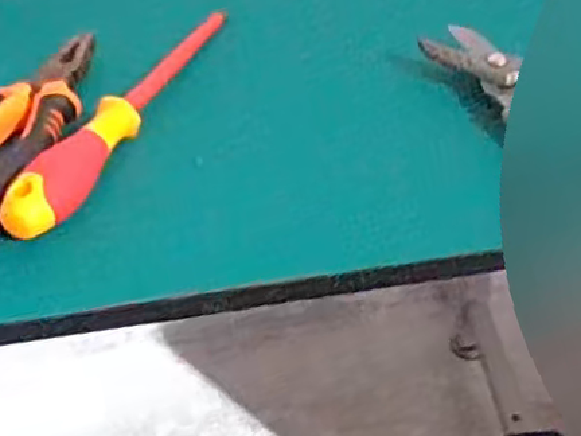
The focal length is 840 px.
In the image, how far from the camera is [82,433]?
1.272 m

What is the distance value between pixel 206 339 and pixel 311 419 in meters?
0.217

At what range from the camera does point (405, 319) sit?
1.360 meters

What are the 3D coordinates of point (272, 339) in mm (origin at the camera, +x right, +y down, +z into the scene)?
(-29, 202, 1393)

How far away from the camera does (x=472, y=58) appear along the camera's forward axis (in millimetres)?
522

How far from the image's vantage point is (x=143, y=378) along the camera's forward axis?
133.2cm

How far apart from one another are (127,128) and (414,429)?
87.6cm

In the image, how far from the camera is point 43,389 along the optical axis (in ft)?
4.335

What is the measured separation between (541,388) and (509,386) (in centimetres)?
4.7

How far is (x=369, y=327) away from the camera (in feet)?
4.510

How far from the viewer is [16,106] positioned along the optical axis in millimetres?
523

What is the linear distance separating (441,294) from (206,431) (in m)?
0.431

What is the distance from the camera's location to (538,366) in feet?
3.914

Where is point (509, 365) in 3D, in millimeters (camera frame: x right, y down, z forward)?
(309, 209, 1177)

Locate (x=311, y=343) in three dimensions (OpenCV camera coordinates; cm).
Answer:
(3.5, 20.7, 138.3)

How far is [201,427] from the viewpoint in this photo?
4.115 feet
